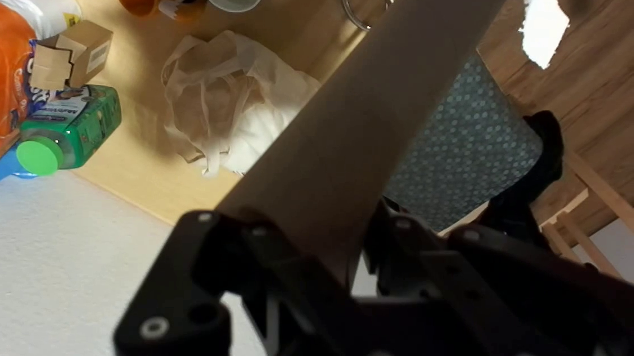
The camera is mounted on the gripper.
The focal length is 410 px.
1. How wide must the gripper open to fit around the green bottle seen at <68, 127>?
11.1 centimeters.
